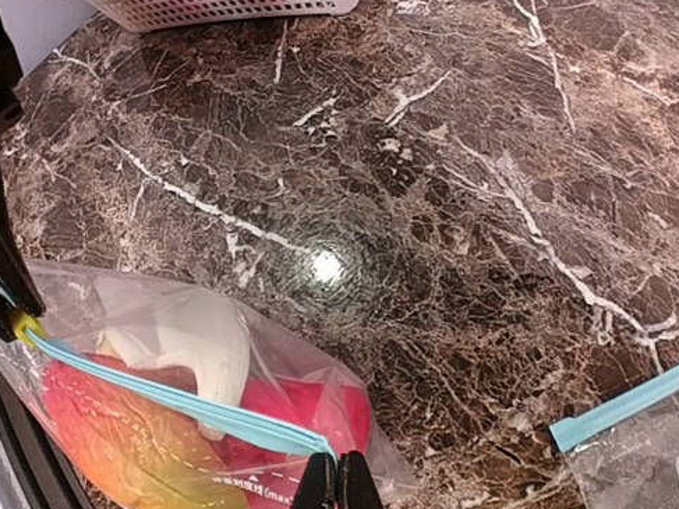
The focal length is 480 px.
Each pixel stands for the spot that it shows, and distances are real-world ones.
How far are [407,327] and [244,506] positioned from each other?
0.156 meters

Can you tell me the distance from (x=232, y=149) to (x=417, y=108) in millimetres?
147

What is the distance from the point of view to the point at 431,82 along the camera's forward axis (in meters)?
0.344

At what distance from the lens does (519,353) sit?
25.4 cm

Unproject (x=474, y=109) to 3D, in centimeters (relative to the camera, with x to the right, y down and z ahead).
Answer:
(9.8, -10.4, 32.6)

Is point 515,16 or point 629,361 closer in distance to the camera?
point 629,361

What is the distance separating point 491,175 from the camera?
302 millimetres

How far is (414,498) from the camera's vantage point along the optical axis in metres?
0.235

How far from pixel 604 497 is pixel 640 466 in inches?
1.03

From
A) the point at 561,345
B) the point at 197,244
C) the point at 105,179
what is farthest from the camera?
the point at 105,179

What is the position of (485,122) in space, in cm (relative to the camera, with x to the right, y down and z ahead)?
(10.4, -9.3, 31.9)

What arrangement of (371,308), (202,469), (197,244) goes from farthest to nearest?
(197,244) > (371,308) > (202,469)

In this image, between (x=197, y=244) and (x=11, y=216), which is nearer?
(x=197, y=244)

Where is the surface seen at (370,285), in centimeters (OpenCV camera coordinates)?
(1.9, 1.9, 29.2)

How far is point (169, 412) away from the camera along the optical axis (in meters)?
0.145

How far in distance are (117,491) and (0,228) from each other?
0.098 metres

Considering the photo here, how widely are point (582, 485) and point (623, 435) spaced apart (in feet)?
0.117

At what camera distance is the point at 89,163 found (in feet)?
1.320

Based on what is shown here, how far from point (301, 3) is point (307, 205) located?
7.73 inches

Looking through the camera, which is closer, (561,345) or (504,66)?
(561,345)

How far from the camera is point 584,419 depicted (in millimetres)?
227

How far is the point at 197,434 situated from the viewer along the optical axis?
144 millimetres

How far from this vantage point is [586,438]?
22.2 cm
